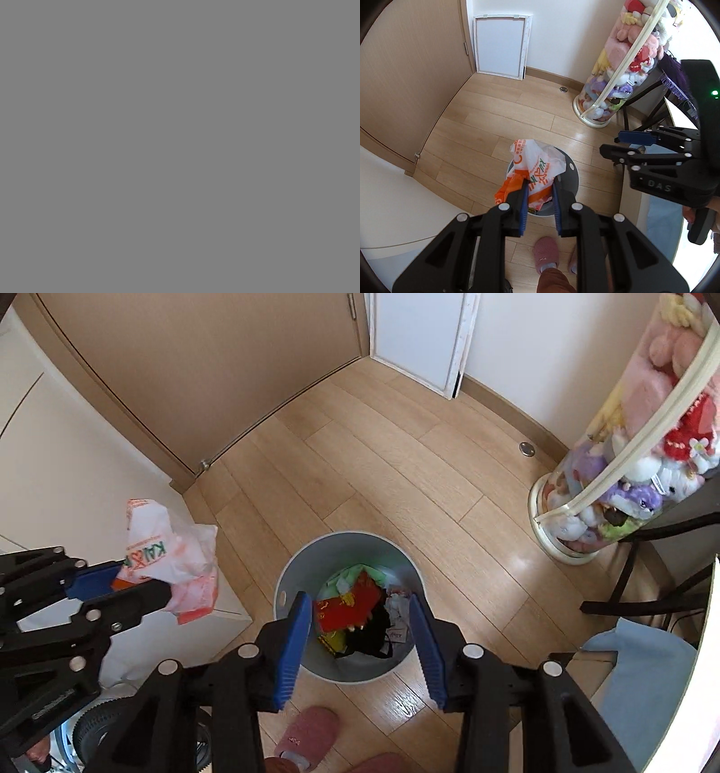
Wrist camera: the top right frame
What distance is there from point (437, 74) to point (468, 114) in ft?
1.080

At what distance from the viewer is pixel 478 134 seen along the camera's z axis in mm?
701

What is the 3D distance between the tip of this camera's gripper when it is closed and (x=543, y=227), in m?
0.558

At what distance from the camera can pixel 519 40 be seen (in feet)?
2.138

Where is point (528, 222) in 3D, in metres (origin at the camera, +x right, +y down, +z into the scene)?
(-0.056, 0.354, 0.569)

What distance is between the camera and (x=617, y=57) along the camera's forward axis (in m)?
0.421

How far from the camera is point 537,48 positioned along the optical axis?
714mm

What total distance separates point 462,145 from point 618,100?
86.6cm

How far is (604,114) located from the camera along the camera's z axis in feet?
2.432

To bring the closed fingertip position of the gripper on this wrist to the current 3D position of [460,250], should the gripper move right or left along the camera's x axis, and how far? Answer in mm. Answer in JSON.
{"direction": "left", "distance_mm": 35}

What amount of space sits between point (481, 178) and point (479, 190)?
6.0 centimetres

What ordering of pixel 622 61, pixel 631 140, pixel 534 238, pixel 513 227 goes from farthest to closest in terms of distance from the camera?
pixel 534 238
pixel 622 61
pixel 631 140
pixel 513 227

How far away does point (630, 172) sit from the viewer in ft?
0.302

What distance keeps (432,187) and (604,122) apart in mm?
1082

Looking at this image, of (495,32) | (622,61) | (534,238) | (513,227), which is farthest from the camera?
(495,32)

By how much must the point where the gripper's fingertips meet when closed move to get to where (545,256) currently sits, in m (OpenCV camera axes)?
(0.021, 0.449, 0.334)

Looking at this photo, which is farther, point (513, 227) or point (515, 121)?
point (515, 121)

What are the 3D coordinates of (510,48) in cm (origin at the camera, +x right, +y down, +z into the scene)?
(-19.1, -61.9, 70.5)

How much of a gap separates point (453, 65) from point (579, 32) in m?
0.776

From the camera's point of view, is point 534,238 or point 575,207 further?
point 534,238

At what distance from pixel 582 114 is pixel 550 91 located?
272mm

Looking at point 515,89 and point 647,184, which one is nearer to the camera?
point 647,184

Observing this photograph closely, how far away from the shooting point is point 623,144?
80.9 centimetres

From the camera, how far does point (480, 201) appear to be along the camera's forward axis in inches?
22.53

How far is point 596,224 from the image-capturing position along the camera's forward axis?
0.057 meters

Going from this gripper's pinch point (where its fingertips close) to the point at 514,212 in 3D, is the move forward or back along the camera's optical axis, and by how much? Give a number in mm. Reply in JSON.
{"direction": "back", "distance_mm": 58}

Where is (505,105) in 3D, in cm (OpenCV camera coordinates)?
(-21.5, -25.0, 79.8)
